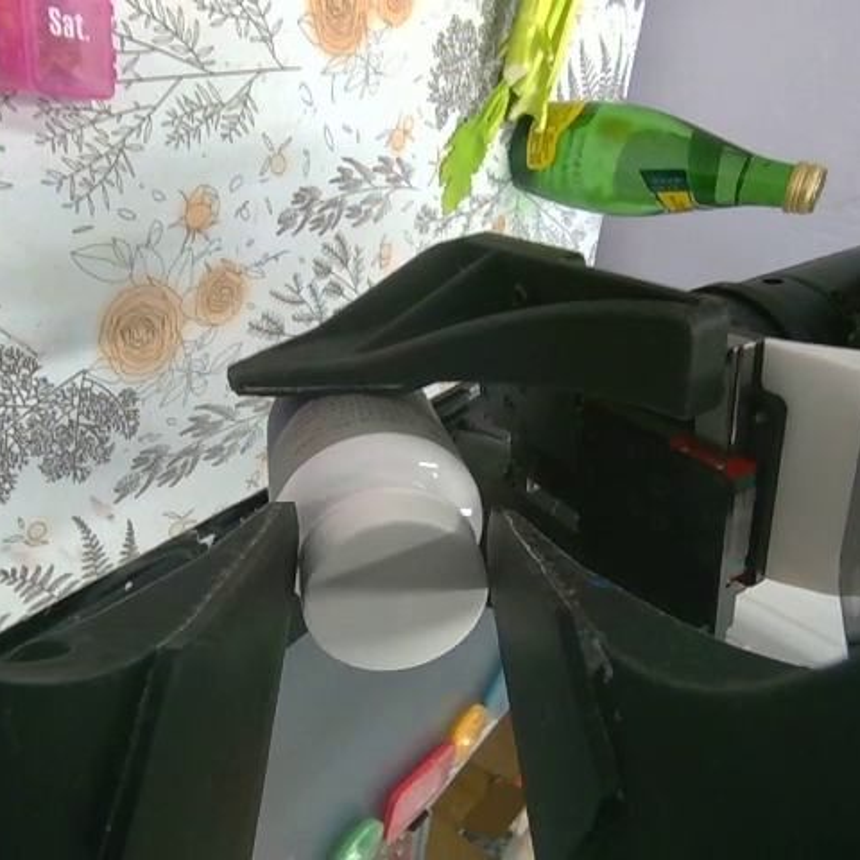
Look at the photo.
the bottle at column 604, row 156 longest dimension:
16cm
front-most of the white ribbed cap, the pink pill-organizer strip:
The white ribbed cap
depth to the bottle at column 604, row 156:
44cm
